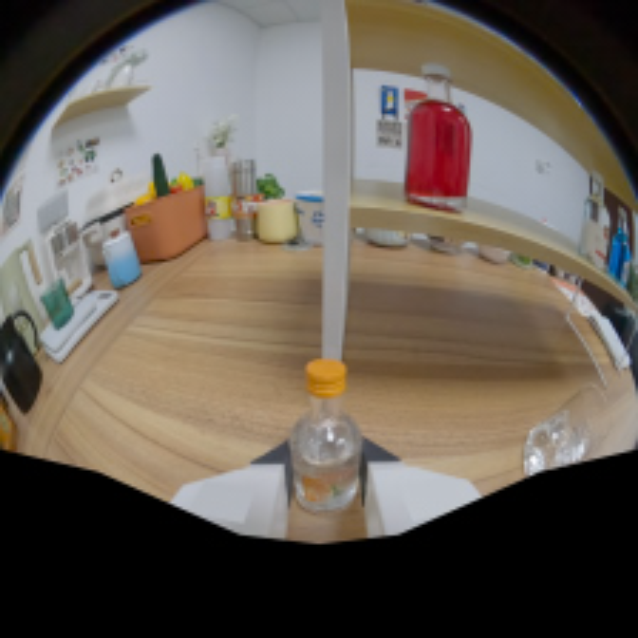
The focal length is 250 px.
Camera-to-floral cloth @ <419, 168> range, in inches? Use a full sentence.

The camera can't see the floral cloth from here.

Point to the orange basket, then give the depth in inches.

<169, 223>, 17.1 inches

Kindly provide the distance between the orange cap @ <326, 377> and pixel <132, 203>. Give it in inches. Use a full sentence.

Going straight from the orange cap @ <326, 377> to pixel <132, 203> covers 26.7 inches.

For this photo, is pixel <334, 380> or pixel <440, 337> closer to the camera? Use a full sentence.

Out of pixel <334, 380> and pixel <440, 337>, closest to the camera is pixel <334, 380>.

